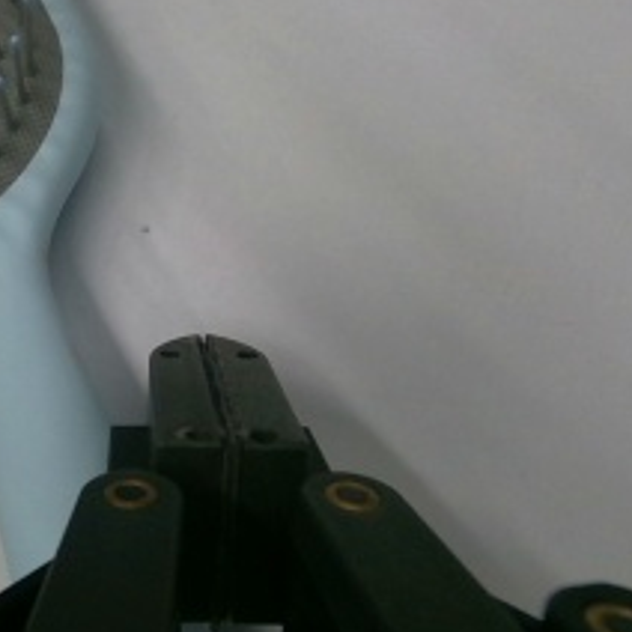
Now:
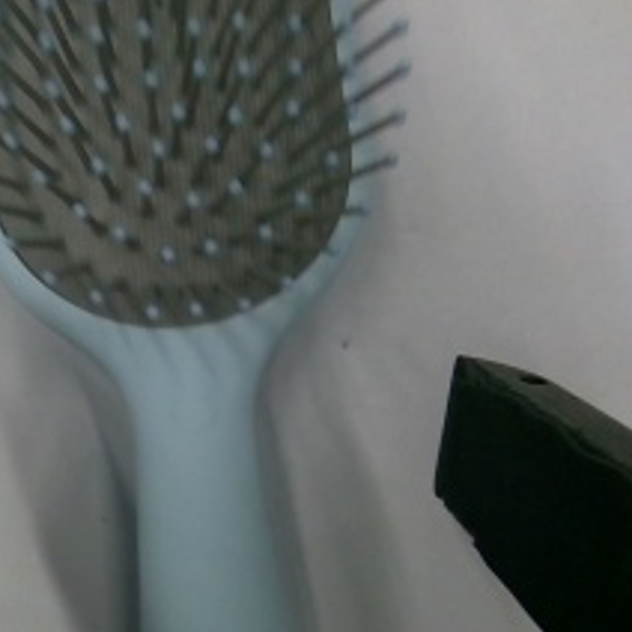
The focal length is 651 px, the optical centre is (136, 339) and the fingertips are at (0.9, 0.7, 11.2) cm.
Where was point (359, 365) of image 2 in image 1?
[163, 241]
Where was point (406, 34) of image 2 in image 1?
out of view
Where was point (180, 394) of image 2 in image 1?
out of view
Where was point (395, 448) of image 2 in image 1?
[212, 298]
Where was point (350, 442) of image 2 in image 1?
[169, 306]
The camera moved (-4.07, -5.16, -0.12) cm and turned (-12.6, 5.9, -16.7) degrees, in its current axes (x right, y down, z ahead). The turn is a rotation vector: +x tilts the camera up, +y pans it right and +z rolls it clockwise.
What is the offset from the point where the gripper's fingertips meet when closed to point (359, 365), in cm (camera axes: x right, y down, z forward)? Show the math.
In image 1: (163, 241)
Lens distortion: small
Without the rotation = (163, 241) rotated by (12.6, -5.9, 16.7) degrees = (146, 92)
Parallax in y = 92 - 365 = -273 px
Pixels from centre = 92 - 339 = -247 px
Depth = (focal length * move down - pixels from centre * move ahead) / parallax = (651 * (-5.16) - (-247) * (-0.12)) / (-273) = (-3359.16 - 29.64) / (-273) = -3388.8 / (-273) = 12.4 cm
Right of the camera = (x - centre x) * depth / focal length = (359 - 136) * 12.4 / 651 = 4.2 cm
Down from the camera = (y - centre y) * depth / focal length = (365 - 339) * 12.4 / 651 = 0.5 cm
Offset = (right, down, depth) - fingertips = (4.2, 0.5, 12.4) - (0.9, 0.7, 11.2) = (3.3, -0.2, 1.2) cm
If I closed now, would that point be between the fingertips? maybe
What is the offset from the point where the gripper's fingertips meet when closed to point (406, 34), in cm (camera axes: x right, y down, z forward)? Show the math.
In image 1: out of view, so can't triangulate
Depth by eye: about 12.9 cm
Right of the camera = (x - centre x) * depth / focal length = (406 - 136) * 12.9 / 651 = 5.4 cm
Down from the camera = (y - centre y) * depth / focal length = (34 - 339) * 12.9 / 651 = -6.0 cm
Offset = (right, down, depth) - fingertips = (5.4, -6.0, 12.9) - (0.9, 0.7, 11.2) = (4.5, -6.7, 1.7) cm
If I closed now, would that point be between the fingertips? no
